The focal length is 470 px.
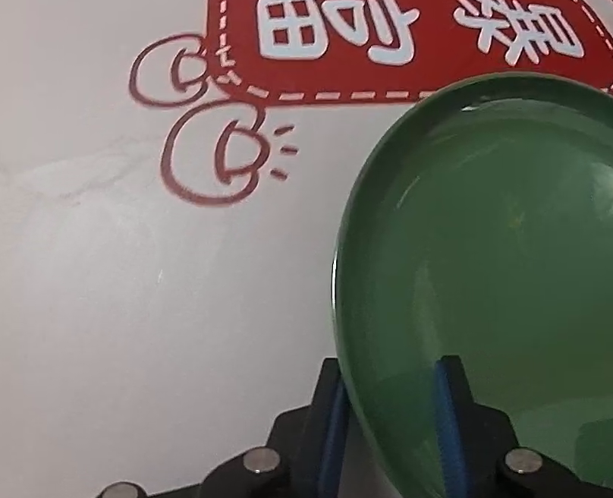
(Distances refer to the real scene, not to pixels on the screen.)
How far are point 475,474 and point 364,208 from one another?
85mm

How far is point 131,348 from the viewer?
0.130 metres

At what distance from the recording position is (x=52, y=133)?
155 millimetres

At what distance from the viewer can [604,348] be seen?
0.132m

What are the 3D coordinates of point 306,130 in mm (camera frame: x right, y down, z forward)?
(-1, -41, 159)

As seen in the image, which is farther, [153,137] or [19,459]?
[153,137]

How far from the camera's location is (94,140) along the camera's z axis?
154mm

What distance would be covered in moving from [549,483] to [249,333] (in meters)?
0.090

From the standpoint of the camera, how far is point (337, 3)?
0.607 ft

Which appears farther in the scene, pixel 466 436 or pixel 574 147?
pixel 574 147

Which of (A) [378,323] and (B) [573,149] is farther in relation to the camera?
(B) [573,149]

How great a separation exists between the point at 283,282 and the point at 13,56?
0.165 m

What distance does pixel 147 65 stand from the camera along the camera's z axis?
16.7cm

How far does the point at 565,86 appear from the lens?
15.1cm

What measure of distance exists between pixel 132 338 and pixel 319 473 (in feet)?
0.252

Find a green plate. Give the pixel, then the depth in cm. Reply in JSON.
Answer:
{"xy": [547, 288], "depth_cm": 13.9}

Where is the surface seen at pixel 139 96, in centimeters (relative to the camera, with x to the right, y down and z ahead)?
(-6.4, -5.6, 16.2)

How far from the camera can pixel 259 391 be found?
0.416ft
